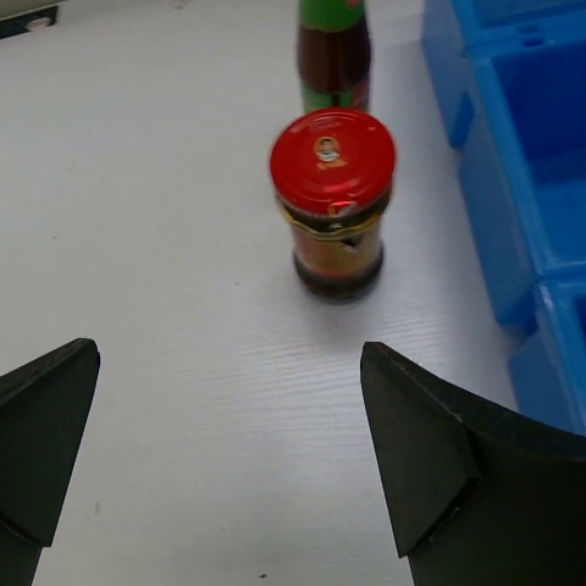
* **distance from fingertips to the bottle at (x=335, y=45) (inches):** 9.5
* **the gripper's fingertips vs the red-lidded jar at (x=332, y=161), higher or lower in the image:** lower
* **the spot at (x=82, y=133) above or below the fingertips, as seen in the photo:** above
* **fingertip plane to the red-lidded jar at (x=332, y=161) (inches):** 5.0
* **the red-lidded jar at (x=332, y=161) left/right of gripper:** right
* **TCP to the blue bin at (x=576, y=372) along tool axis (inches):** 1.0
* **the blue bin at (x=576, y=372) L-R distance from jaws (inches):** 5.9 to the right
